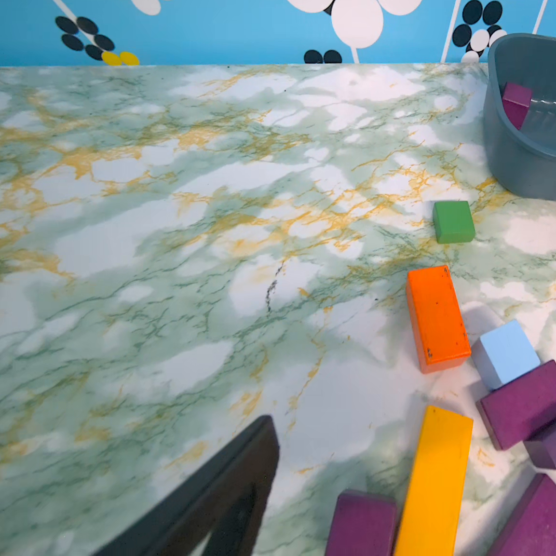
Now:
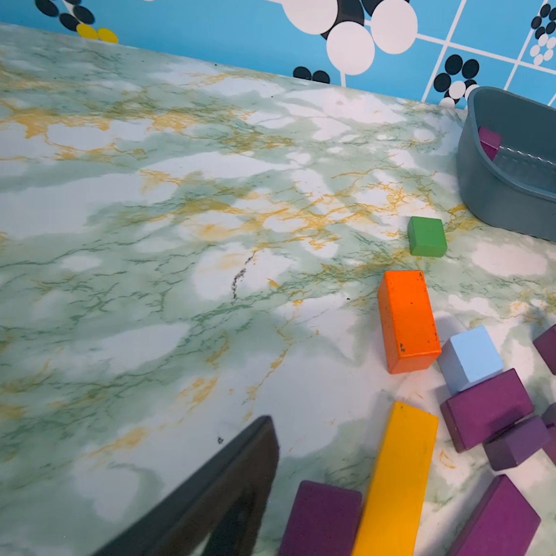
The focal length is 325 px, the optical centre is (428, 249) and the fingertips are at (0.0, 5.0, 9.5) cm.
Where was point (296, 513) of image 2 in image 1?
[336, 520]
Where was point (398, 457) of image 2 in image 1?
[432, 461]
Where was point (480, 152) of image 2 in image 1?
[504, 120]
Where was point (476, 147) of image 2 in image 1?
[499, 114]
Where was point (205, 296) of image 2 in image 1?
[243, 312]
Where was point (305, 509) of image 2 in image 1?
[343, 517]
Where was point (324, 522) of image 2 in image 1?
[362, 527]
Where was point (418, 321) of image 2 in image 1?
[445, 322]
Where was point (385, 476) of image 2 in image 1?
[421, 479]
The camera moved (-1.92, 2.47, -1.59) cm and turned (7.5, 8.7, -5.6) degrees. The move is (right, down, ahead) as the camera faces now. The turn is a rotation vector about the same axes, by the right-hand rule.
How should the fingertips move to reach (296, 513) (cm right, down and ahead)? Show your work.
In image 1: (336, 520)
Lens distortion: small
Corrected for the turn = (336, 520) rotated by (-7.5, -8.7, 5.6) degrees = (228, 610)
Parallax in y = 610 − 513 = 97 px
Pixels from centre = 610 − 249 = 361 px
Depth = (focal length × move down − pixels from centre × move ahead) / parallax = (325 × 2.47 − 361 × (-1.59)) / 97 = (802.75 − (-573.99)) / 97 = 1376.74 / 97 = 14.2 cm
Right of the camera ≈ -5.8 cm
Down from the camera ≈ 10.9 cm
From the fingertips = (right, down, depth) − fingertips = (-5.8, 10.9, 14.2) − (0.0, 5.0, 9.5) = (-5.8, 5.9, 4.7) cm
Would the fingertips close on that exact spot? no
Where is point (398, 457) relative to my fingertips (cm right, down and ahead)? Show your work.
In image 1: (432, 461)
Lens distortion: small
Corrected for the turn = (432, 461) rotated by (-7.5, -8.7, 5.6) degrees = (355, 529)
Parallax in y = 529 − 457 = 72 px
Pixels from centre = 529 − 249 = 280 px
Depth = (focal length × move down − pixels from centre × move ahead) / parallax = (325 × 2.47 − 280 × (-1.59)) / 72 = (802.75 − (-445.2)) / 72 = 1247.95 / 72 = 17.3 cm
Right of the camera ≈ -1.7 cm
Down from the camera ≈ 10.4 cm
From the fingertips = (right, down, depth) − fingertips = (-1.7, 10.4, 17.3) − (0.0, 5.0, 9.5) = (-1.7, 5.4, 7.8) cm
Would the fingertips close on that exact spot? no
